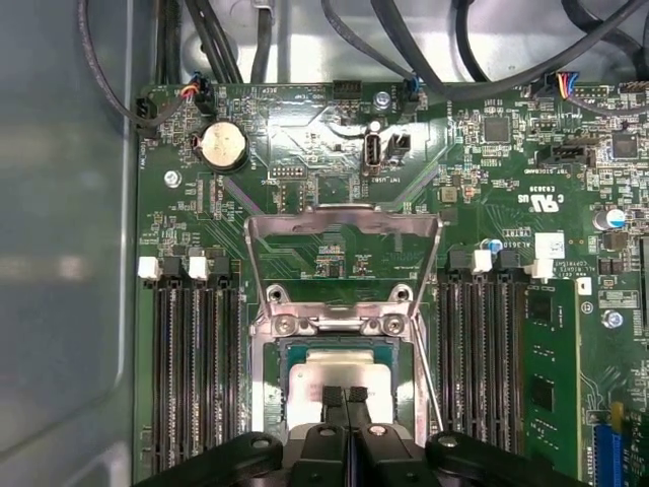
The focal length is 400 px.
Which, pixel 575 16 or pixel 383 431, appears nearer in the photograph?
pixel 383 431

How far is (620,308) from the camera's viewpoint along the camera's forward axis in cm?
17.6

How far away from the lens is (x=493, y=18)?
19.7 centimetres

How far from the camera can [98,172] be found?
155 mm

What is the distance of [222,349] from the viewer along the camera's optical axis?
17.5 cm

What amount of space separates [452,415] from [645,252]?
111 millimetres

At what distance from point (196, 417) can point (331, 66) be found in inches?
6.86

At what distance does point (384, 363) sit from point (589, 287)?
0.098m

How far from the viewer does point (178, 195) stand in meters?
0.180

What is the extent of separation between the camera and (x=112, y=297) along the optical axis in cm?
16.4

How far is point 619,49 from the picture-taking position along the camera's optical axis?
0.632 feet

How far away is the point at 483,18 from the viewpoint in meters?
0.197

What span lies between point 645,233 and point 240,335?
185 millimetres

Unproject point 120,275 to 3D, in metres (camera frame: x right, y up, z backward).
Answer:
(-0.086, -0.012, -0.170)

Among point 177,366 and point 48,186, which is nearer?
point 48,186

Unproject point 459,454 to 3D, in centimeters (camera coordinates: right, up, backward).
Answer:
(3.5, -5.3, -10.2)

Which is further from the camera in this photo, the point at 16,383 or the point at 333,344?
the point at 333,344

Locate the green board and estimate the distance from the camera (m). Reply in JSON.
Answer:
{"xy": [305, 132], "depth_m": 0.182}
